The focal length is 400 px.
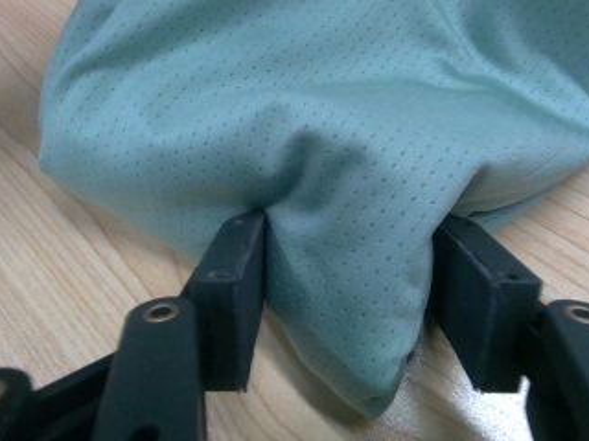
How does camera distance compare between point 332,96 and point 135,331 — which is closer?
point 135,331

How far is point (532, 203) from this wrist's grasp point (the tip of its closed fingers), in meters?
0.060

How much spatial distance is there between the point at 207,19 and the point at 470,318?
0.288 ft

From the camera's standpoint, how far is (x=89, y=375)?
6.2 cm

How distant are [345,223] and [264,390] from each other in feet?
0.169

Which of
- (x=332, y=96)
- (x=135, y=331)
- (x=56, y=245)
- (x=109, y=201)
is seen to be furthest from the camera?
(x=56, y=245)

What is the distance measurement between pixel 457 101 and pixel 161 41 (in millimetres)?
71

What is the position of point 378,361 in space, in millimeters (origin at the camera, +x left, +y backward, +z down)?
(-16, -75, 27)

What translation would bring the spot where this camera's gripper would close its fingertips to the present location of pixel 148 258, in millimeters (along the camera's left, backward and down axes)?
(58, -12, 5)

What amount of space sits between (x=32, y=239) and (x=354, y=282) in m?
0.110

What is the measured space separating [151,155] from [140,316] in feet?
0.132

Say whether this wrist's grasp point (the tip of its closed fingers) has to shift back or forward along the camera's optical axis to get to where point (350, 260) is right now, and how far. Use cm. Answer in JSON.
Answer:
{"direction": "back", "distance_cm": 3.4}

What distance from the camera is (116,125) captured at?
0.095 meters

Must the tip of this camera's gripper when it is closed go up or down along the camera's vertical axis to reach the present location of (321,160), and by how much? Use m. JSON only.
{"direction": "up", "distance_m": 0.018}

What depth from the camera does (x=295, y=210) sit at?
85mm

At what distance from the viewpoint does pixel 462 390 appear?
9.7 centimetres

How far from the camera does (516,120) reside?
0.289 feet

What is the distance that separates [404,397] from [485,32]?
0.303 feet

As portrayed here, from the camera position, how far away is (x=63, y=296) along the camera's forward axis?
0.395ft

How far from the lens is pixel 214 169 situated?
3.45 inches

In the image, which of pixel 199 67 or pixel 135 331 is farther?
pixel 199 67

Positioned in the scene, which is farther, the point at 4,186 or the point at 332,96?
the point at 4,186

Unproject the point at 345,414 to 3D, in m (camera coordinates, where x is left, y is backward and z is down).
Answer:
(-0.012, -0.097, 0.047)

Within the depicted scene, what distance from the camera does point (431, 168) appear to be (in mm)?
75

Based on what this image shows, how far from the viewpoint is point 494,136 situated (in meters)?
0.082

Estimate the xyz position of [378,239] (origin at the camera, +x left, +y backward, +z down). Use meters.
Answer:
(-0.016, -0.076, 0.004)

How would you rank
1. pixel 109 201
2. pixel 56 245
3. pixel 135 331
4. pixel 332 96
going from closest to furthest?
pixel 135 331 < pixel 332 96 < pixel 109 201 < pixel 56 245
